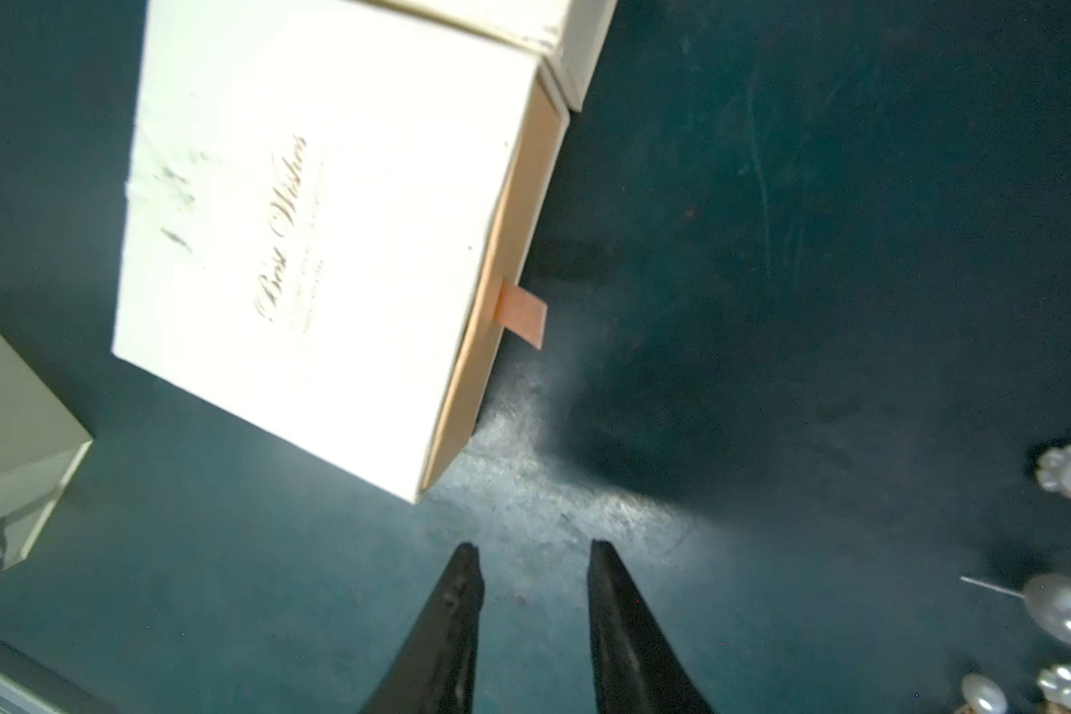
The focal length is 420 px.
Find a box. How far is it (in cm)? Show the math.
Pixel: (348, 136)
Opposite edges: (242, 417), (371, 4)
Size in pixels = sqrt((371 - 242)^2 + (417 - 4)^2) = 433 px
True size ≈ 9.2 cm
Depth = focal length * true size / size in pixels = 420 * 9.2 / 433 = 8.9 cm
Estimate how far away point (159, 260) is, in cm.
10.3
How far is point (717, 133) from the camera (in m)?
0.10
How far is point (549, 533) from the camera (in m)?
0.13
